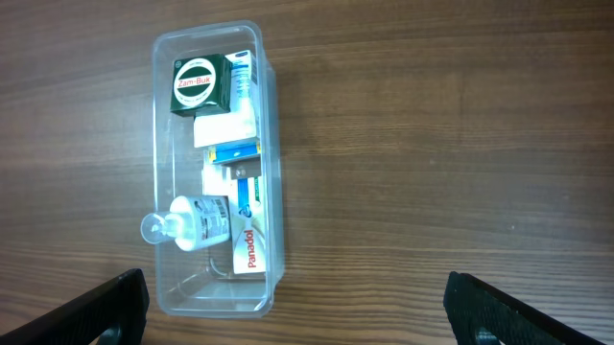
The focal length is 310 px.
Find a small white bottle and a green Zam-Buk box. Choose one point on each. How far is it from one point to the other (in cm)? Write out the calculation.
Small white bottle: at (195, 224), depth ~ 33.6 cm
Green Zam-Buk box: at (201, 77), depth ~ 34.4 cm
Gap in the image plane ~ 16.2 cm
Depth gap = 34.4 - 33.6 = 0.8 cm
Straight-line distance = sqrt(gap in the image plane**2 + depth gap**2) = sqrt(16.2**2 + 0.8**2) = 16.2 cm
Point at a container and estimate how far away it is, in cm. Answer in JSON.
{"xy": [201, 290], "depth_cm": 38.6}
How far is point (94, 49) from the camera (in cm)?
49.4
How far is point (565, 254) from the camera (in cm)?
35.6
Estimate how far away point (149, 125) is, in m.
0.466
